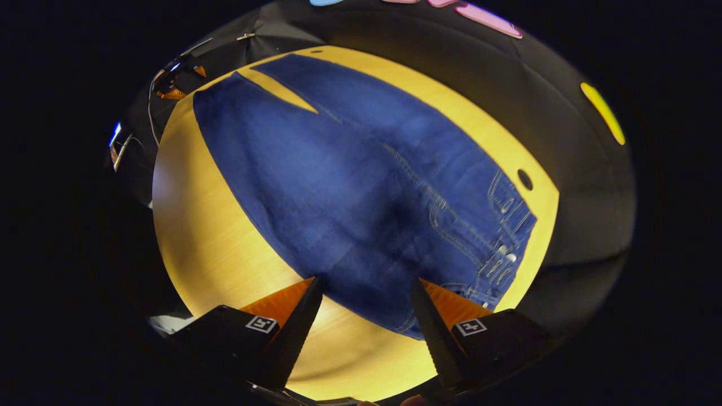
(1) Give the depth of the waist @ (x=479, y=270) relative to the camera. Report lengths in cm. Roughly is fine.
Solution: ~17 centimetres
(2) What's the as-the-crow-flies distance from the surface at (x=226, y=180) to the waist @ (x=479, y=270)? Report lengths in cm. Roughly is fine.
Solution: ~34 centimetres
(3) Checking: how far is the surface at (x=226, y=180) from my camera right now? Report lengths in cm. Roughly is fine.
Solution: ~18 centimetres
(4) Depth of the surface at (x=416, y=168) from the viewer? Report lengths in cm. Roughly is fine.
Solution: ~21 centimetres
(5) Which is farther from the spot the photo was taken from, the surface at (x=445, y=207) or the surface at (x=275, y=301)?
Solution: the surface at (x=445, y=207)
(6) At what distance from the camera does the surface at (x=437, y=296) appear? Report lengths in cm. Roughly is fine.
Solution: ~11 centimetres
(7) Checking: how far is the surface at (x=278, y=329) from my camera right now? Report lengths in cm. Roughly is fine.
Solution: ~6 centimetres
